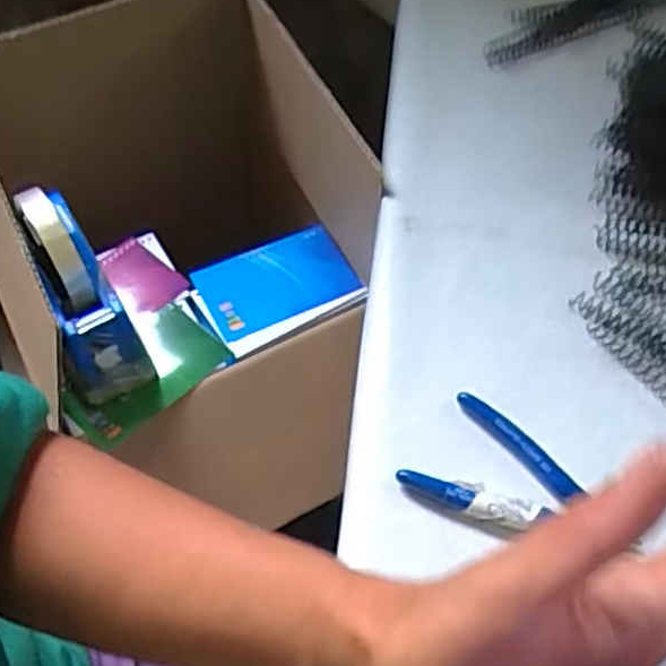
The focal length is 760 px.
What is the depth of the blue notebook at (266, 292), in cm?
65.2
